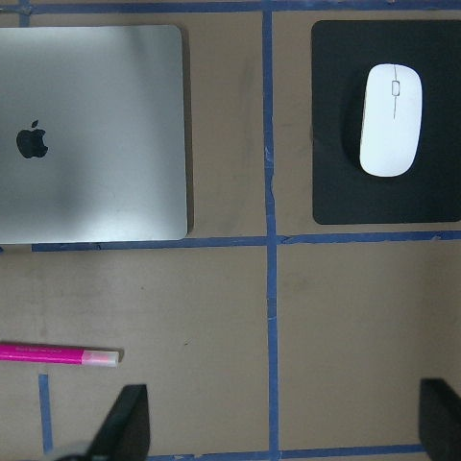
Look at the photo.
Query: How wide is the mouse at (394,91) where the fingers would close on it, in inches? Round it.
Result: 2 inches.
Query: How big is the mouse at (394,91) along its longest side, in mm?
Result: 112 millimetres.
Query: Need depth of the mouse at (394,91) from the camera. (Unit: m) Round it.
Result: 0.44 metres.
